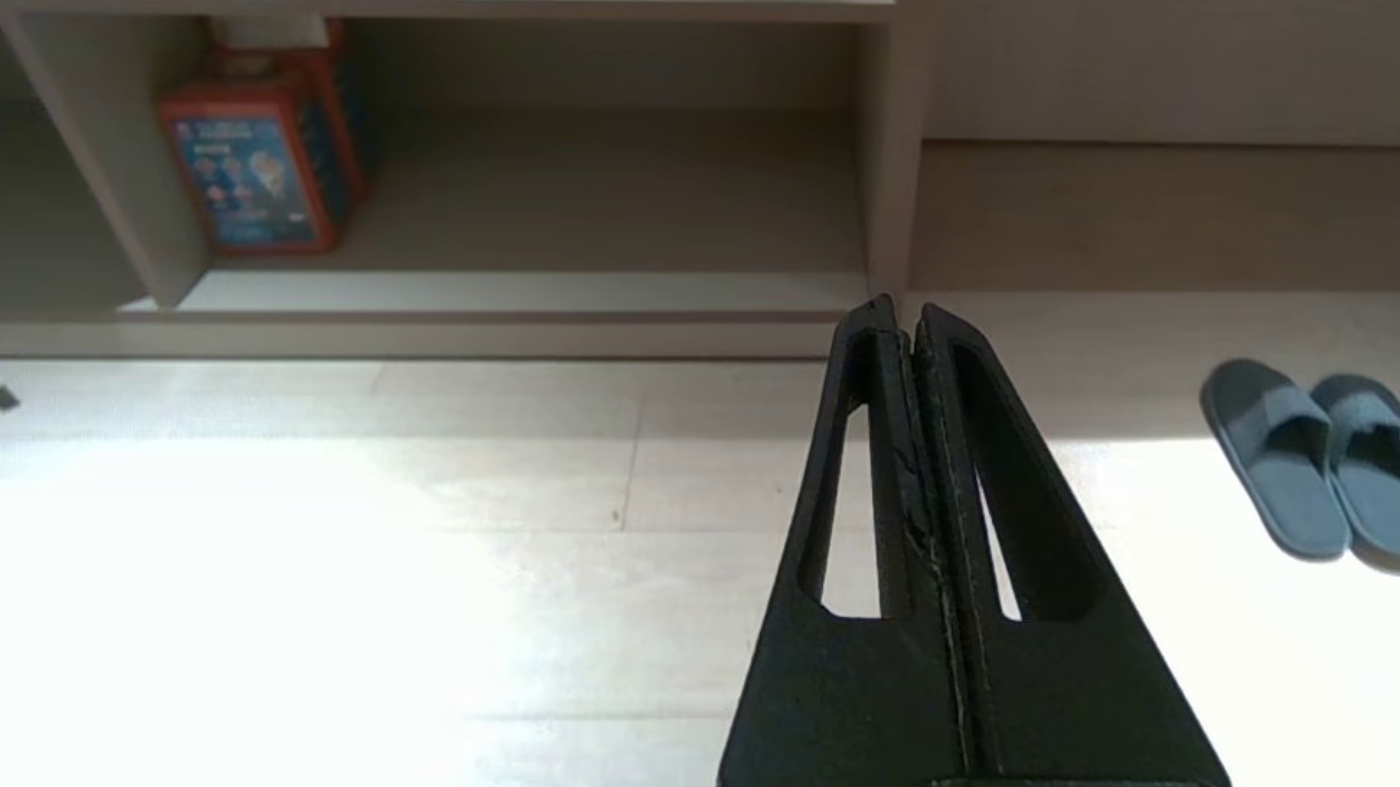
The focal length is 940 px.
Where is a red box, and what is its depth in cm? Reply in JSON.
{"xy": [245, 126], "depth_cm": 100.3}
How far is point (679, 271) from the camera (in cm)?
111.2
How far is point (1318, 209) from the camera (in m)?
1.395
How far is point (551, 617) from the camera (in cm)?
84.3
